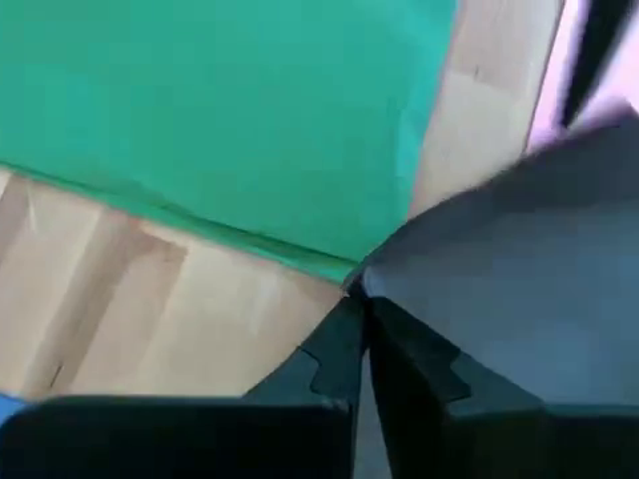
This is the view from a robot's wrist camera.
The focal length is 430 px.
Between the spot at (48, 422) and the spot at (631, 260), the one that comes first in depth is the spot at (48, 422).
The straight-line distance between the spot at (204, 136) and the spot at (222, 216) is 4.0 centimetres.
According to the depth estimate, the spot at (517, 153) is 22.4 centimetres from the camera.
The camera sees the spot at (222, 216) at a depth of 20.4 centimetres.
